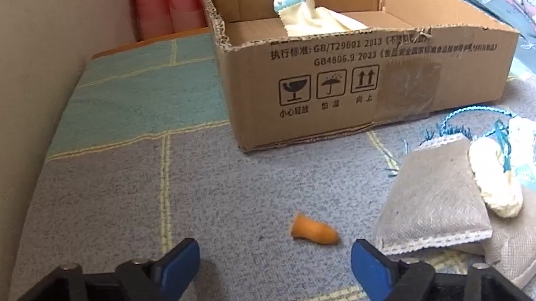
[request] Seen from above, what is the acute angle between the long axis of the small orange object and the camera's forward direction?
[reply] 71°
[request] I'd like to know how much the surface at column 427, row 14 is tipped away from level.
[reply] 90°
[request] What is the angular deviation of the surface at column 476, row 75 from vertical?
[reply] 0°
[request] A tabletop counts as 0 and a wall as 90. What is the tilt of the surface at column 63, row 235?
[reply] 0°
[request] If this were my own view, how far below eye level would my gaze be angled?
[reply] 41°
